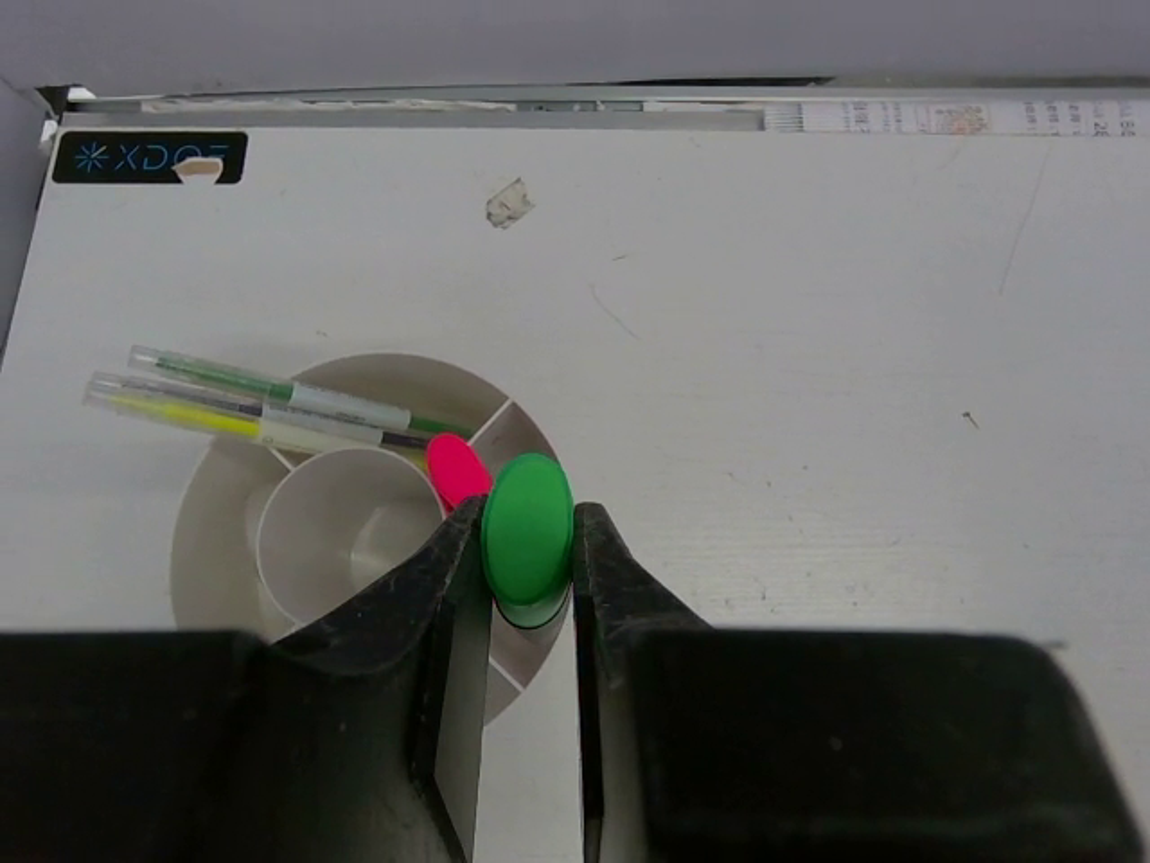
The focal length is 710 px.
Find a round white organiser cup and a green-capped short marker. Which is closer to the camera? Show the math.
Round white organiser cup: at (218, 588), depth ≈ 26.3 cm
Green-capped short marker: at (529, 513), depth ≈ 12.7 cm
Compare the depths: 12.7 < 26.3
Closer to the camera: green-capped short marker
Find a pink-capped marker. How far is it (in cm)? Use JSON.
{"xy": [457, 471], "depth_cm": 22.8}
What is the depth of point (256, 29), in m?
0.389
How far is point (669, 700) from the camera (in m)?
0.034
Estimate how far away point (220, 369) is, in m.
0.254
